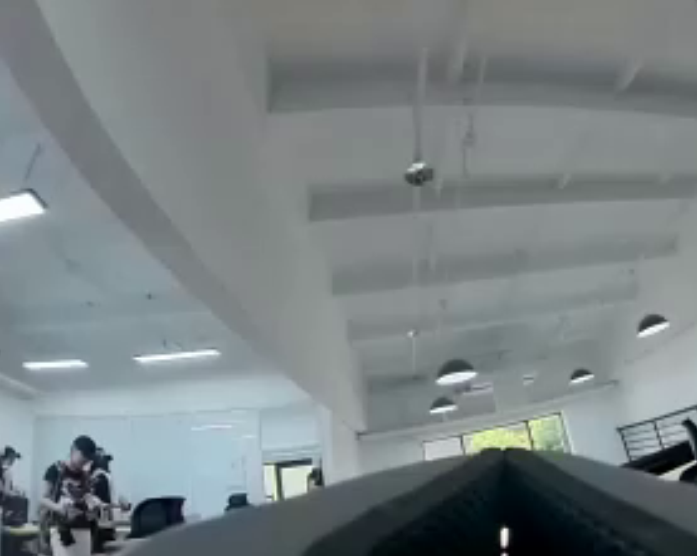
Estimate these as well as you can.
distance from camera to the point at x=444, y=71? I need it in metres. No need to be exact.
2.5
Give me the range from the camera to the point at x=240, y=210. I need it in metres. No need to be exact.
2.4
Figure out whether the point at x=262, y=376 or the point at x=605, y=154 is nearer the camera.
point at x=605, y=154
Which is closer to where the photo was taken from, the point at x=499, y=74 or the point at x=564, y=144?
point at x=499, y=74
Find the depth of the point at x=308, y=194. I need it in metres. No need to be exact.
3.8
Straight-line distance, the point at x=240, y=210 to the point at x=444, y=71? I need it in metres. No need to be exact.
1.7
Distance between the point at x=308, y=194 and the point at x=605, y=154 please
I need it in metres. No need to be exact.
3.0
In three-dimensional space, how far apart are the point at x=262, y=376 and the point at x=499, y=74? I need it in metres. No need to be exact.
5.0
